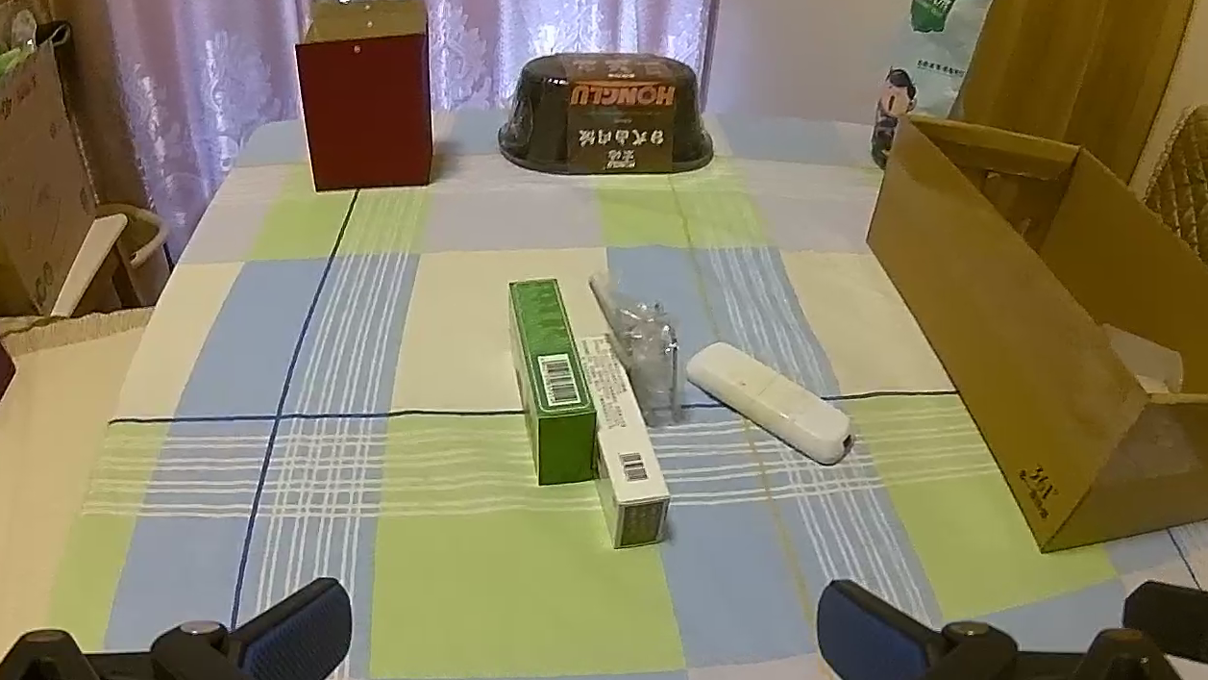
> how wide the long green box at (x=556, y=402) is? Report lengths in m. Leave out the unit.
0.034
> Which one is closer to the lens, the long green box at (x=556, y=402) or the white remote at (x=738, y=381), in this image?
long green box
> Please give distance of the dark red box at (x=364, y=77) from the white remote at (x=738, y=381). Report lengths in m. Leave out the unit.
0.386
